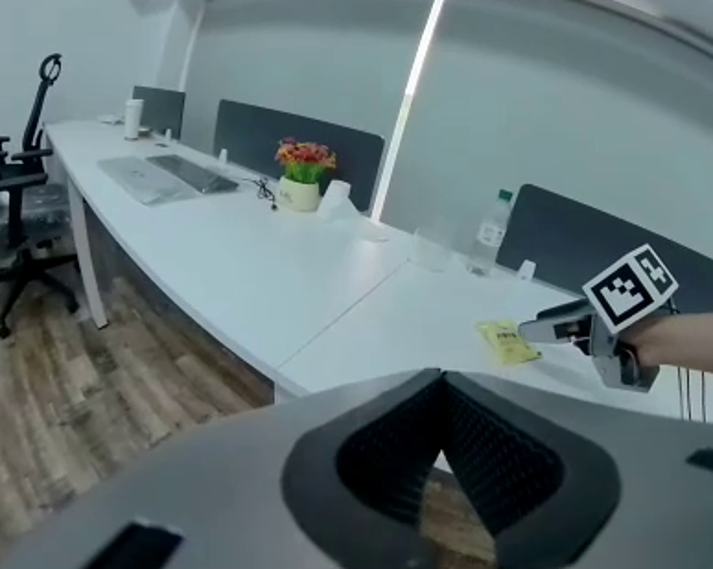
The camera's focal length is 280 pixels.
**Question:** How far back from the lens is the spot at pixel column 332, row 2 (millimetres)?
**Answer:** 929 millimetres

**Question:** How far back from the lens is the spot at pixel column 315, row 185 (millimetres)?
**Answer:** 783 millimetres

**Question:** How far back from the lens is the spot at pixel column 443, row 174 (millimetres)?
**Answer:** 946 millimetres

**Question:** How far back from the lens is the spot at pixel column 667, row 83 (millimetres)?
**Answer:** 382 millimetres

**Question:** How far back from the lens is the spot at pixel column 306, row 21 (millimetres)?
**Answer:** 1026 millimetres

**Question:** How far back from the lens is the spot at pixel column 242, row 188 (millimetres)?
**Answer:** 849 millimetres

